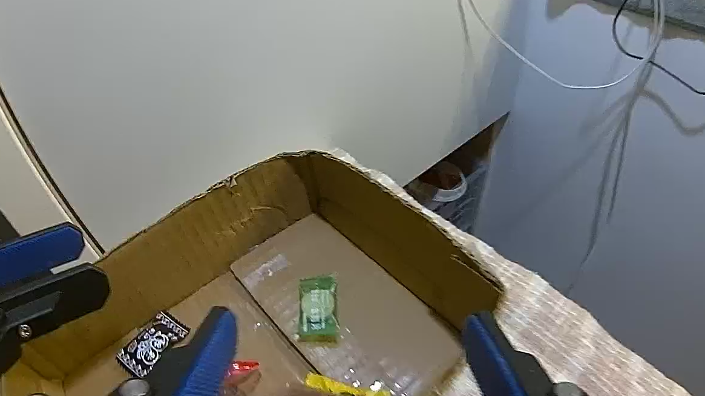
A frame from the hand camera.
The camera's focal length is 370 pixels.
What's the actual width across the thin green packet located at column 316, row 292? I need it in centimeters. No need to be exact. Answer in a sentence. A grasp on the thin green packet located at column 316, row 292 requires a jaw opening of about 2 cm.
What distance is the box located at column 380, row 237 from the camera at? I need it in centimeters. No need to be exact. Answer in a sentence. The box located at column 380, row 237 lies at roughly 23 cm from the camera.
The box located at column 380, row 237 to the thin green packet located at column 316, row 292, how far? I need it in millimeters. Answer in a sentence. A straight line from the box located at column 380, row 237 to the thin green packet located at column 316, row 292 would be 52 mm long.
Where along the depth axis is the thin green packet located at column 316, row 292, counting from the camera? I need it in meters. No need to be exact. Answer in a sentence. The z-distance from the camera to the thin green packet located at column 316, row 292 is 0.22 m.
